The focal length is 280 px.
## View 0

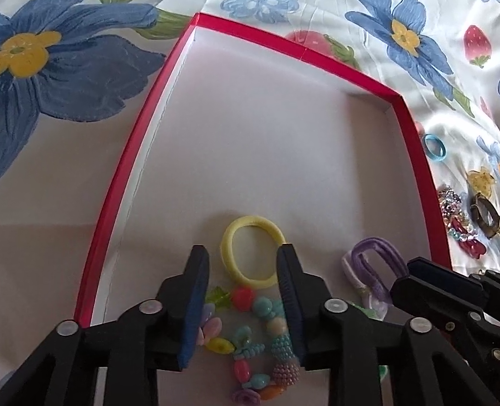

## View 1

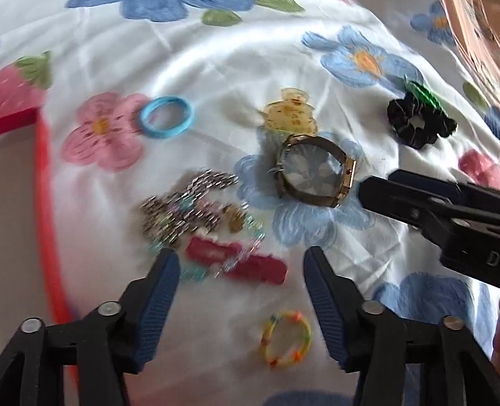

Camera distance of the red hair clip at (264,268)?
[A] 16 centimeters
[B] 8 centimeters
A

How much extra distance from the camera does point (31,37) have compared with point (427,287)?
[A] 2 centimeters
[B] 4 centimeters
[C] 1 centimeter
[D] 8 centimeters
B

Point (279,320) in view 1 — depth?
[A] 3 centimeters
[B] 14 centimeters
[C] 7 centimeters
B

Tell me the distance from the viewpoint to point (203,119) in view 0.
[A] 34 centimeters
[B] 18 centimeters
B

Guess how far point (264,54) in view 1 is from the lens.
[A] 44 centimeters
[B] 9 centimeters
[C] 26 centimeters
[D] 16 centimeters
C

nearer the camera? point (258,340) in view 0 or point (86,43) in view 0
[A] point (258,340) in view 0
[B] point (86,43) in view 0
A

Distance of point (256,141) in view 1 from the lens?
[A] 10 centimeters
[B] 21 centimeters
B

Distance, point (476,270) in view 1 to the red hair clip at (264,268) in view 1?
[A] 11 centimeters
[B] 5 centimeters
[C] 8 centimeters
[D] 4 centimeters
A

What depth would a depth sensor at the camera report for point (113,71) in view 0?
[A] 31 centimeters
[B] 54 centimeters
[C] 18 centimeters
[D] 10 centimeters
C

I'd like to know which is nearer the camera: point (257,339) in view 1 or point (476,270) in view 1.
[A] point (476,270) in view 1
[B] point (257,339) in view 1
A

